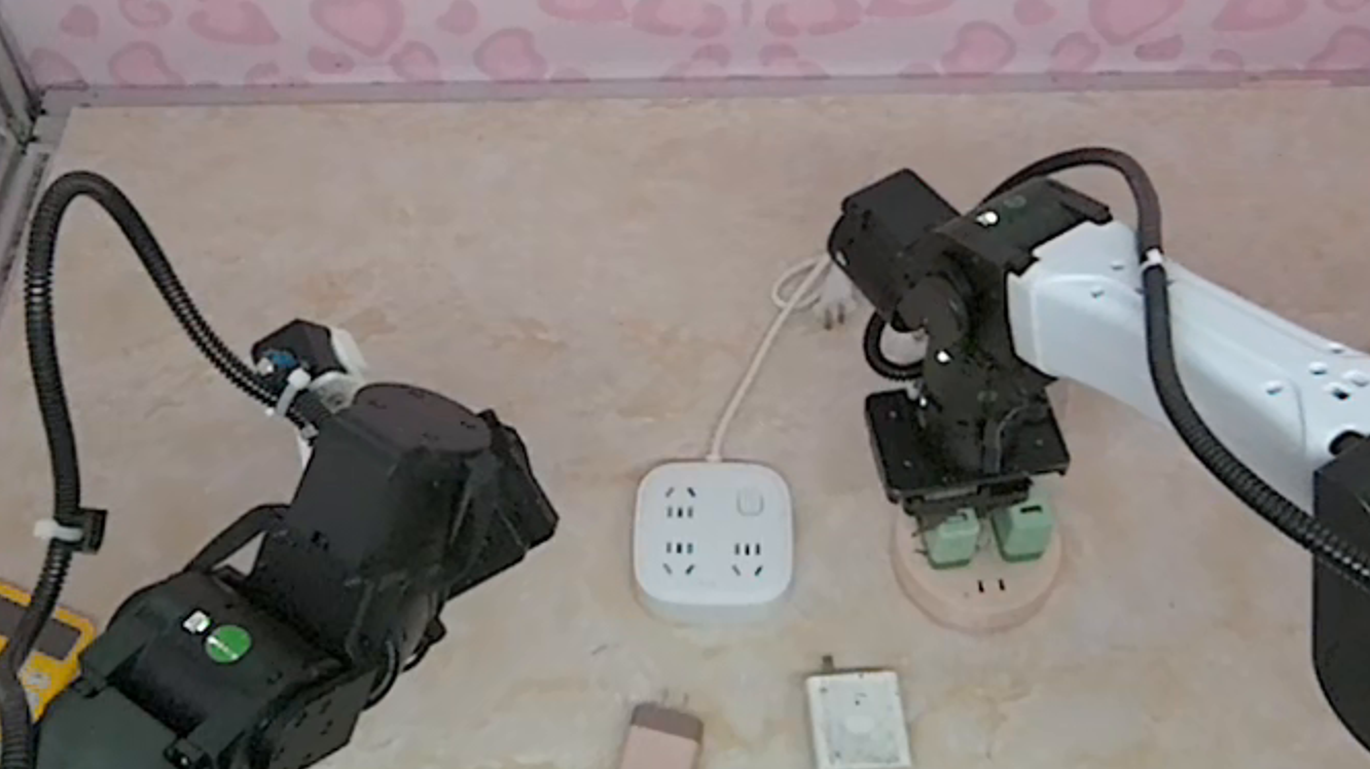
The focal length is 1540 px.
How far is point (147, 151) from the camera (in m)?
1.205
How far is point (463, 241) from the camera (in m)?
1.140
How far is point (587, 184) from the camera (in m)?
1.175
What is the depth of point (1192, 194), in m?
1.172
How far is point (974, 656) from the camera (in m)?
0.931
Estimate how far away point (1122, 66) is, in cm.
126.3
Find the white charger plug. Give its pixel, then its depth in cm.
(858, 718), 87.6 cm
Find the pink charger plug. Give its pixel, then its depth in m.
(663, 739), 0.881 m
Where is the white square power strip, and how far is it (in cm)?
(712, 539), 95.1 cm
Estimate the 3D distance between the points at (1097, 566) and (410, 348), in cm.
48.3
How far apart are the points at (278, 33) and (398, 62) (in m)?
0.096
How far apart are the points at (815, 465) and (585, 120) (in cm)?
35.9
